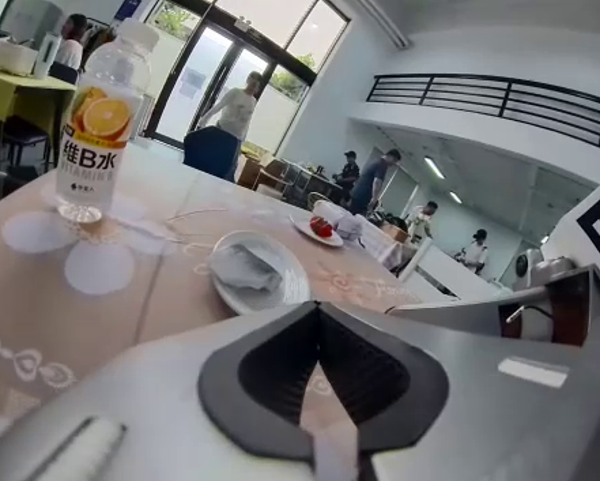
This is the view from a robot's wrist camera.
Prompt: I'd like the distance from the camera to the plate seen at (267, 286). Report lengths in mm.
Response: 223 mm

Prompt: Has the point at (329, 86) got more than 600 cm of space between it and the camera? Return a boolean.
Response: false

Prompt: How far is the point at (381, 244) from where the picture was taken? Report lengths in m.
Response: 1.655 m

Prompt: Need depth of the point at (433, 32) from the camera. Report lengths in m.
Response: 2.537 m

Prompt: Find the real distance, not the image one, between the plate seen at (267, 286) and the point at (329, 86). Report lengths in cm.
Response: 477.4 cm

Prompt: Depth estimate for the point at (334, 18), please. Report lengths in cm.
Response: 284.5 cm

